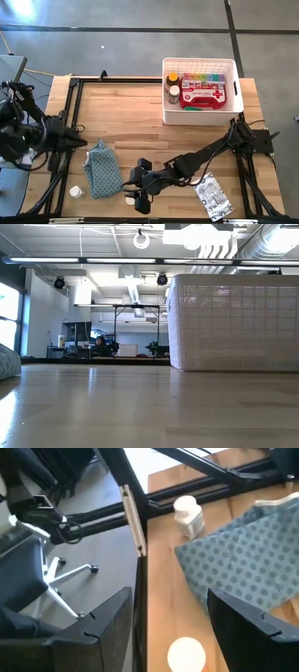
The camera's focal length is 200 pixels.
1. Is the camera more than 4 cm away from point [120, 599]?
Yes
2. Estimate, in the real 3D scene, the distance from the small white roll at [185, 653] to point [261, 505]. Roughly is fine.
Roughly 27 cm
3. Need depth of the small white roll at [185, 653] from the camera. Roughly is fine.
Roughly 24 cm
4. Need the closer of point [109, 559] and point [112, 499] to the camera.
Point [109, 559]
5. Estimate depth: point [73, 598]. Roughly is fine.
Roughly 159 cm
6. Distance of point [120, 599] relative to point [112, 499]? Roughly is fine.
Roughly 223 cm
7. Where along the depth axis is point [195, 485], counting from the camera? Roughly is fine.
Roughly 48 cm
